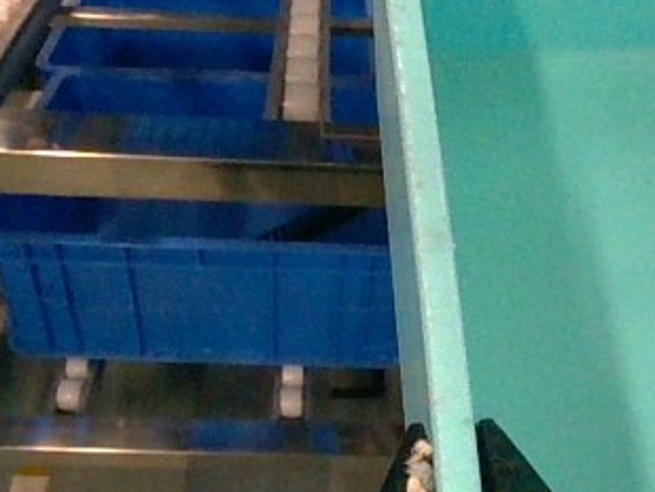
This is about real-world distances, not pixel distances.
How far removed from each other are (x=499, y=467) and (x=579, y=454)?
0.105 meters

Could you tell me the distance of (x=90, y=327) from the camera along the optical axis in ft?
2.894

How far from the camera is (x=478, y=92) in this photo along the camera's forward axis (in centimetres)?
22.2

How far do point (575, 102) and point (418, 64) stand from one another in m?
0.134

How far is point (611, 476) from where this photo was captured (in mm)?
177

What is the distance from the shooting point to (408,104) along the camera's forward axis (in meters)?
0.095

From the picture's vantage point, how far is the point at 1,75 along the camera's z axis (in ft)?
2.234

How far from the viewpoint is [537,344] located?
0.624 feet

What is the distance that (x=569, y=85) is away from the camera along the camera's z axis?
22.2 cm

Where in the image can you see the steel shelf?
[39, 149]

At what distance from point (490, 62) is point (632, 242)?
6.2 cm

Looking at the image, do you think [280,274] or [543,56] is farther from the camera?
[280,274]

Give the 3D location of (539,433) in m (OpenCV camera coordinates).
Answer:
(0.045, 0.040, 0.181)

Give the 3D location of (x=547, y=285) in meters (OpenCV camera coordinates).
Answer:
(0.051, 0.009, 0.196)

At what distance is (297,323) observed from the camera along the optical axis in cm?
87.2

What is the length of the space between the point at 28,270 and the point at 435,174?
0.802m
